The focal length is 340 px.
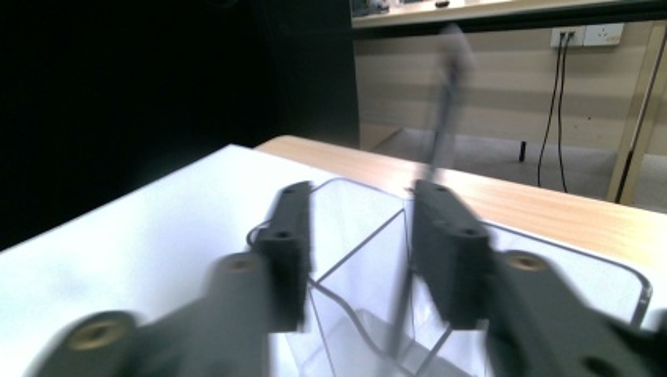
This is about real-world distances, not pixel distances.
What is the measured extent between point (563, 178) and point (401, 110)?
0.730m

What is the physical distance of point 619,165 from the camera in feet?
3.777

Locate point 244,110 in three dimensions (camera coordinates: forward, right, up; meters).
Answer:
(1.436, -0.371, 0.325)

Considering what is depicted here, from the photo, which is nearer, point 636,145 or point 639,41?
point 639,41

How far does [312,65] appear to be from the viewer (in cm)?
133.3

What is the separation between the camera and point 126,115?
1075 millimetres

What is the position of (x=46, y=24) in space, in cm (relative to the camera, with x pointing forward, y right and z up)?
(90.3, -76.1, 43.5)

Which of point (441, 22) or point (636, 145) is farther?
point (636, 145)

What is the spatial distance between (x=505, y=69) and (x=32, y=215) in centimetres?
156.3

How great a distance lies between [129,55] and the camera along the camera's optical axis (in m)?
1.058

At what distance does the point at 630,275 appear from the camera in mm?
96

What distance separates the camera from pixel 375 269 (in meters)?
0.148

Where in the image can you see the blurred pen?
(436, 148)

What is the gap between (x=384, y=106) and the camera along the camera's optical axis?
1634mm

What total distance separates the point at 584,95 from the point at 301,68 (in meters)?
0.996

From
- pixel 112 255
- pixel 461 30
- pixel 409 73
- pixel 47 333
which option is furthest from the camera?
pixel 409 73

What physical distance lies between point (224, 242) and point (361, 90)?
4.830 ft

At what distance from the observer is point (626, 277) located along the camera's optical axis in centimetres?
9.7
